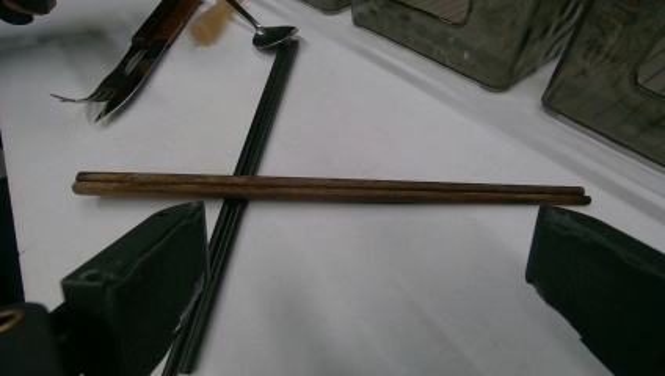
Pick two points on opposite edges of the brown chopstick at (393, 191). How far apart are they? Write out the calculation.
Physical size ≈ 25.1 cm
Opposite edges: (76, 183), (587, 196)
Apparent size = sqrt((587 - 76)^2 + (196 - 183)^2) = 511 px
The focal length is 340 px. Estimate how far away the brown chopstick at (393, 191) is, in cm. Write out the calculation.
Distance = focal length * physical size / apparent size = 340 * 25.1 / 511 = 16.7 cm
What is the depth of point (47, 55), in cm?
30.2
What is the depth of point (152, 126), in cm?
22.5
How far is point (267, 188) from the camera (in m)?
0.17
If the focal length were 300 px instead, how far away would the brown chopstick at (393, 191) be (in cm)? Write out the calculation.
Distance = focal length * physical size / apparent size = 300 * 25.1 / 511 = 14.7 cm
